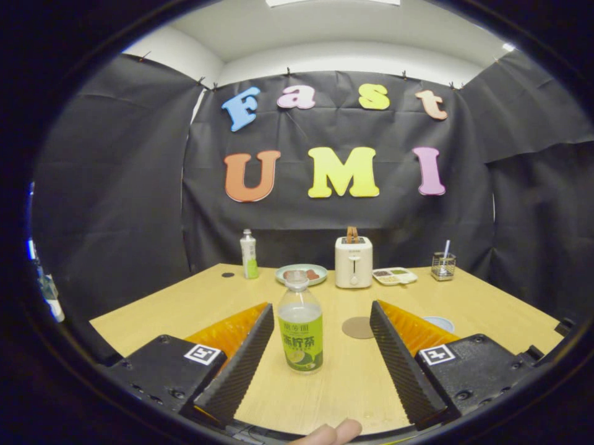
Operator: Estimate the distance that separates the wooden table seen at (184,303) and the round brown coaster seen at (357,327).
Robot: 478 millimetres
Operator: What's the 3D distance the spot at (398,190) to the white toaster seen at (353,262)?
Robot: 526 millimetres
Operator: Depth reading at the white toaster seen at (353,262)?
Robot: 596 millimetres
